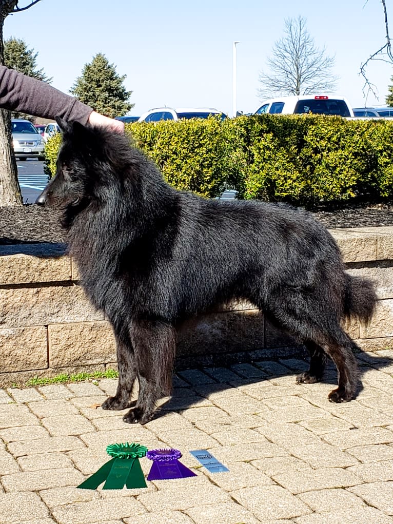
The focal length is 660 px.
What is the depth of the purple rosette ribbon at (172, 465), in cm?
338.6
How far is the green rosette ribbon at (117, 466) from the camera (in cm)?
332.4
